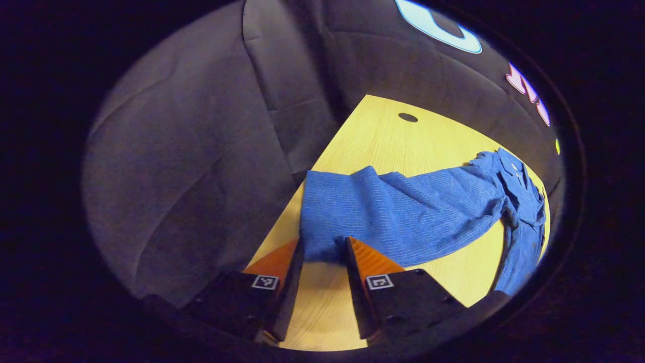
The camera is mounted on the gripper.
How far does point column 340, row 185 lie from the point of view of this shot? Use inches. Estimated at 8.2 in.
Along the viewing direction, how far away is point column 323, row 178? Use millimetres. Maybe 216 mm.
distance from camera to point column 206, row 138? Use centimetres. The depth is 41.4 cm.
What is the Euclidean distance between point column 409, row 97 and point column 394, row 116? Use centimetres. About 17.0 cm, straight-line.
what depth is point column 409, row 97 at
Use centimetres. Roughly 40.8 cm.
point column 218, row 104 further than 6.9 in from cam yes
